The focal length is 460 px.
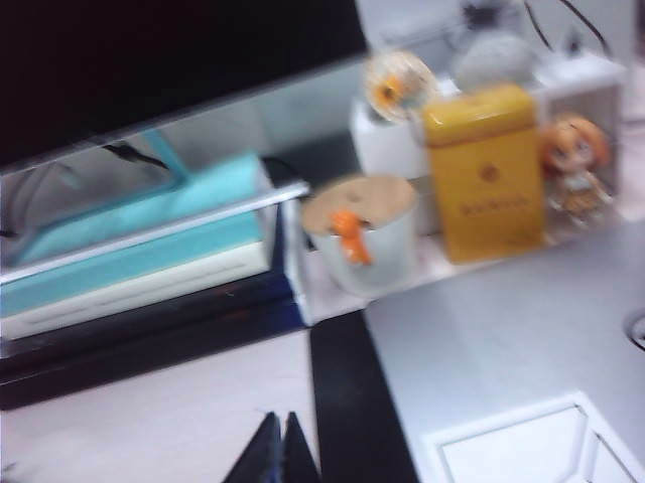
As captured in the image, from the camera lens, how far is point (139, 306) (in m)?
0.41

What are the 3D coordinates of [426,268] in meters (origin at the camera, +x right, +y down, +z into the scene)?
(0.092, 0.026, 0.430)

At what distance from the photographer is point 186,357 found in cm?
40.3

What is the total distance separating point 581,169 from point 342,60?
8.88 inches

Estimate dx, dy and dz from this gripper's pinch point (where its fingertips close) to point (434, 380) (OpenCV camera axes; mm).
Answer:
(75, 51, 191)

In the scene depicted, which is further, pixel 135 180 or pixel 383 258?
pixel 135 180

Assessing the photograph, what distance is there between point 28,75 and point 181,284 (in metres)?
0.21

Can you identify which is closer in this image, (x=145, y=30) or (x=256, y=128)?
(x=145, y=30)

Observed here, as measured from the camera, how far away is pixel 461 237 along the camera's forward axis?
1.350 feet

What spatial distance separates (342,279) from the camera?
41.9cm

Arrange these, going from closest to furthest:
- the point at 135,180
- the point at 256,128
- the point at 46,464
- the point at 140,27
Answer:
the point at 46,464 < the point at 140,27 < the point at 135,180 < the point at 256,128

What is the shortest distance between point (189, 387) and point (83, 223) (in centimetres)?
23.8

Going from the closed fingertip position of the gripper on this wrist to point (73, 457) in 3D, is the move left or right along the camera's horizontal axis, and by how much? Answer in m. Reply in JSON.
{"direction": "left", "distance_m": 0.182}

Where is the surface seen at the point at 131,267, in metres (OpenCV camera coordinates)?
(-0.174, 0.024, 0.407)

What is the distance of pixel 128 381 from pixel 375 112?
0.34 metres

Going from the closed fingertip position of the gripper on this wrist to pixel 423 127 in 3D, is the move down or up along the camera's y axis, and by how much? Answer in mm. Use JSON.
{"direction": "up", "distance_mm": 132}

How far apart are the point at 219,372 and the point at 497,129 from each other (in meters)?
0.30

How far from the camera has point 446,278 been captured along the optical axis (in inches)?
14.60

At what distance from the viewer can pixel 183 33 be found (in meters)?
0.38

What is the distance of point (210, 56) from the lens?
394 millimetres

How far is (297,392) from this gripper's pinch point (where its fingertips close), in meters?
0.26

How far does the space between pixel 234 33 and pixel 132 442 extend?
1.094 feet

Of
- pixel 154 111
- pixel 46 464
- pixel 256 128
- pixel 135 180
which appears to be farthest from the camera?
pixel 256 128

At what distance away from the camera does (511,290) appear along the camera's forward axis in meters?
0.34

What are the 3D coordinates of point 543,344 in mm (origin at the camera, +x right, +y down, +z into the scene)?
(135, 65, 288)

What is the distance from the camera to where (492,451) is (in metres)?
0.24

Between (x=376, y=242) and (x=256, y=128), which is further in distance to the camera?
(x=256, y=128)
